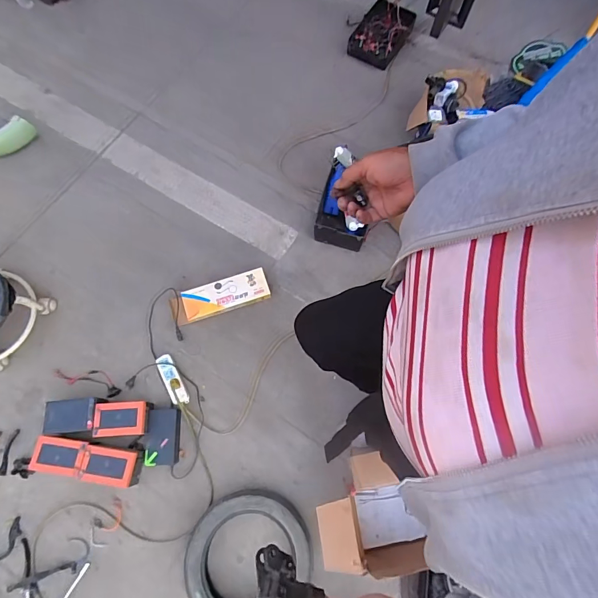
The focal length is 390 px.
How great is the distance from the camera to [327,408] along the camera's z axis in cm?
130.1

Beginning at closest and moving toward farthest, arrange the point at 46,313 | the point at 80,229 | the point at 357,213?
1. the point at 357,213
2. the point at 46,313
3. the point at 80,229

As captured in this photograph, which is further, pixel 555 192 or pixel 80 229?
pixel 80 229

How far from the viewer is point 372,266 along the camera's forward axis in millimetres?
1533

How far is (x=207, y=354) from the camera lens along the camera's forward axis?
53.97 inches

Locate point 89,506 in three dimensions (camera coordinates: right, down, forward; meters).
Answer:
(-0.639, 0.636, 1.178)

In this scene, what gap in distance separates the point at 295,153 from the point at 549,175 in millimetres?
1667

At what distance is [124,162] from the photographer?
5.463ft

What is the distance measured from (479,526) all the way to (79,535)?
1342 mm

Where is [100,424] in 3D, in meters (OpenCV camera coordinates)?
(-0.614, 0.387, 1.190)

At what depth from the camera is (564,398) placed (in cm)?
17.8

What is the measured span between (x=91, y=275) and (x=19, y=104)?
3.220ft

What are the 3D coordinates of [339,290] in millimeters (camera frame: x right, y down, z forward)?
(159, -32, 1504)

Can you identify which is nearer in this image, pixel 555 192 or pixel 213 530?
pixel 555 192

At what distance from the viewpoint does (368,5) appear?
2.253 m

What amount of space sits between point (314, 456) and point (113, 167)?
4.706 ft

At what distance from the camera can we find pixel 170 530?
1.171 m

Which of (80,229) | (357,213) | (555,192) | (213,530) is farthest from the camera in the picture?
(80,229)

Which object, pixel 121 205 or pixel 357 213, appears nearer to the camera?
pixel 357 213

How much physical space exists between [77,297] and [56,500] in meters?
0.665

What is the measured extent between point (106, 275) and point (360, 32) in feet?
6.076

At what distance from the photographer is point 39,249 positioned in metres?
1.456

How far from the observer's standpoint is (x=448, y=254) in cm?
24.8
